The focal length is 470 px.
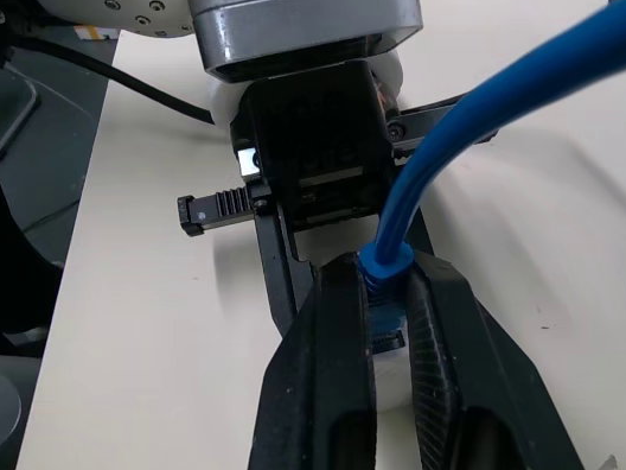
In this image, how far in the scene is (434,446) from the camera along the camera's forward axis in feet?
0.22

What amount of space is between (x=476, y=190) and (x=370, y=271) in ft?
0.39

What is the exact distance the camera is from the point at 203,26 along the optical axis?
0.08 meters

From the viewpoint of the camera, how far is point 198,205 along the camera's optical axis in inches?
5.92

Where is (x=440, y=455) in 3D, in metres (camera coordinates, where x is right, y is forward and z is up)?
(0.017, 0.063, -0.030)

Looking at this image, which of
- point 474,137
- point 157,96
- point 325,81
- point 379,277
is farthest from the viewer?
point 157,96

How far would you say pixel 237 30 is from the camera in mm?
79

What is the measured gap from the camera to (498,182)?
187 millimetres

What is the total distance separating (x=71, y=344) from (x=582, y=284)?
0.18 meters

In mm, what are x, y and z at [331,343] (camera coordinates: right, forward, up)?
(3, 66, -15)

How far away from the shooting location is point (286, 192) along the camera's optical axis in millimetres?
123

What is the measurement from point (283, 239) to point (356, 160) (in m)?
0.03

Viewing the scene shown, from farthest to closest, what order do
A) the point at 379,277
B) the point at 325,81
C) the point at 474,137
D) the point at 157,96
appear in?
the point at 157,96
the point at 325,81
the point at 379,277
the point at 474,137

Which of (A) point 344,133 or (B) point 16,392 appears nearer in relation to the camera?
(A) point 344,133

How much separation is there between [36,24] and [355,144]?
144 millimetres

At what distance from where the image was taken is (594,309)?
15.1 centimetres

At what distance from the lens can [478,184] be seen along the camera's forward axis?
18.9cm

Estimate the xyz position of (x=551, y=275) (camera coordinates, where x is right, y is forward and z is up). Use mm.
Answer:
(84, 160, -14)

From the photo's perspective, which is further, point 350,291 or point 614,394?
point 614,394

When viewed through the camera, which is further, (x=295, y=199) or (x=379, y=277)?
(x=295, y=199)

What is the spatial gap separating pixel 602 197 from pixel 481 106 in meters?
0.15

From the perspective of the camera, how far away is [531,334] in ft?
0.49

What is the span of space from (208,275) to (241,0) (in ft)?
0.38
